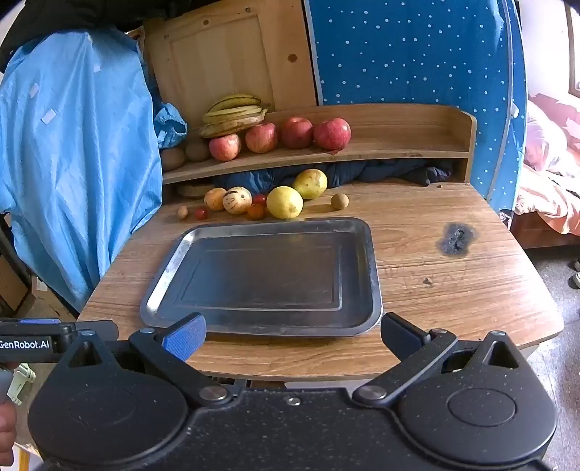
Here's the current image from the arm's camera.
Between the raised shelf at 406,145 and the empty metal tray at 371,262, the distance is 27 centimeters.
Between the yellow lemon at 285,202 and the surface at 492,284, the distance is 32 centimeters.
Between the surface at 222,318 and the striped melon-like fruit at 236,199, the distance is 22 centimeters.
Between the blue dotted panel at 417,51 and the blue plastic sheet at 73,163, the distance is 68 centimeters.
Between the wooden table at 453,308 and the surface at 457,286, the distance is 3 centimeters.
